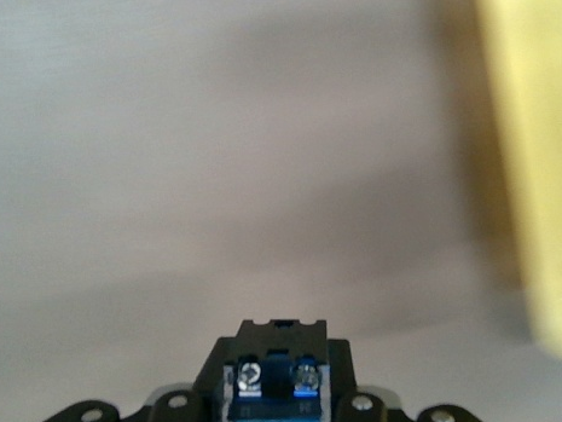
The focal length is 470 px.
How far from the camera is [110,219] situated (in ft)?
0.809

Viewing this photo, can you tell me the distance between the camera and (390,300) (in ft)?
0.884

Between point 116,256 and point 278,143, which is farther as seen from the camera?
point 116,256

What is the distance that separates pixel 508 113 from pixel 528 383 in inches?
7.51

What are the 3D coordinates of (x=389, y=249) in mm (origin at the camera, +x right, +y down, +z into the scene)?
(61, 21, 257)

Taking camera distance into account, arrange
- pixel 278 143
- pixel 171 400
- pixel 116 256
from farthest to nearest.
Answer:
1. pixel 116 256
2. pixel 278 143
3. pixel 171 400

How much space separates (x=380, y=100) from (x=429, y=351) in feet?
0.517

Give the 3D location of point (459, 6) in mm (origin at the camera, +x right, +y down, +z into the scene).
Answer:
(84, -97, 211)

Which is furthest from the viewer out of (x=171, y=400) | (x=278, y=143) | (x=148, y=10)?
(x=278, y=143)

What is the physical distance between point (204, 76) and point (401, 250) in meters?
0.139

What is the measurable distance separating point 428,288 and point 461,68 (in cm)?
12.4

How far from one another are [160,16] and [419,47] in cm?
12.1

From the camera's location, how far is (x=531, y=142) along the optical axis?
0.209m

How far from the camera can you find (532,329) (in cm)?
28.1

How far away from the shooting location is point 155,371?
11.12 inches

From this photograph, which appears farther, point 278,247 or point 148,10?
point 278,247

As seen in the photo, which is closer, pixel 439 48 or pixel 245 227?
pixel 439 48

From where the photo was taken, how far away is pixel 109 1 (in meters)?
0.209

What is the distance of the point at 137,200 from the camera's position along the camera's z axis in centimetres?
24.3

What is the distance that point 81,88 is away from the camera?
0.222 m

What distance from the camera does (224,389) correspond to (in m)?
0.134

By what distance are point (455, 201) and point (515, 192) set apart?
34mm

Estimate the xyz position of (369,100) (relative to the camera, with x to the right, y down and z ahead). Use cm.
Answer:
(4.4, -5.4, 22.7)
